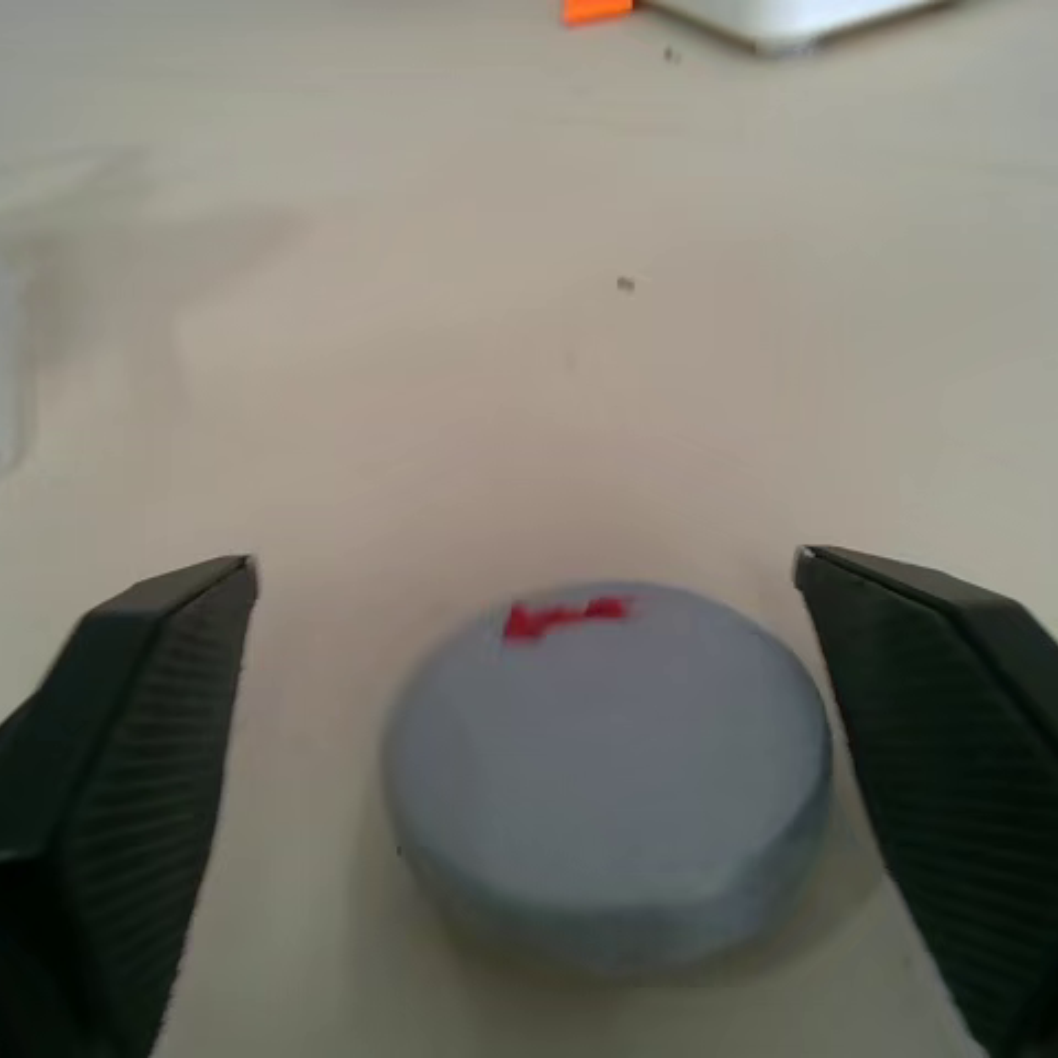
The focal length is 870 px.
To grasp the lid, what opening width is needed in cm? About 4 cm.
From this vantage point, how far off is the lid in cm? About 8 cm.
